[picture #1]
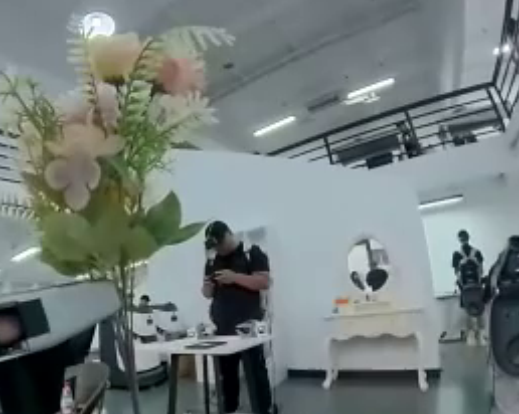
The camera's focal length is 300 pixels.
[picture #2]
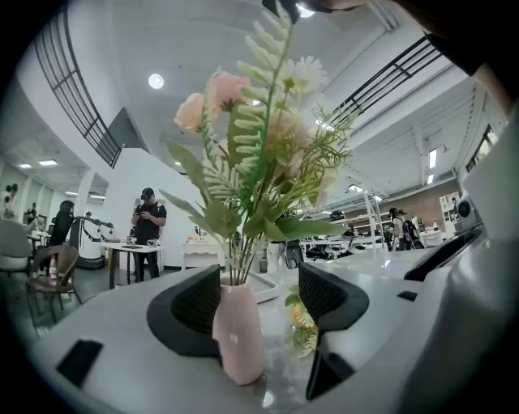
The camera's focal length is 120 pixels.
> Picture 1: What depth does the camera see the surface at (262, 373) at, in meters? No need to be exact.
1.9 m.
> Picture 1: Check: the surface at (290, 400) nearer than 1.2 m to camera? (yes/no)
No.
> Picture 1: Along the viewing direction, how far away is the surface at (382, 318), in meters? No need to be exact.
2.9 m.
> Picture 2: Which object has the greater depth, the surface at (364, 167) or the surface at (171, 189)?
The surface at (171, 189).
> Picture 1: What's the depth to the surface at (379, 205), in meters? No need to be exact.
3.4 m.
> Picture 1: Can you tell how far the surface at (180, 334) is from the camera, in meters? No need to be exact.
3.7 m.
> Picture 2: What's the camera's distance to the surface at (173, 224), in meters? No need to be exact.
2.8 m.
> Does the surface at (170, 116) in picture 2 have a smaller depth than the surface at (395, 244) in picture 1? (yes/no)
No.
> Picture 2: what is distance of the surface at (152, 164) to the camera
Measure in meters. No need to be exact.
2.8 m.
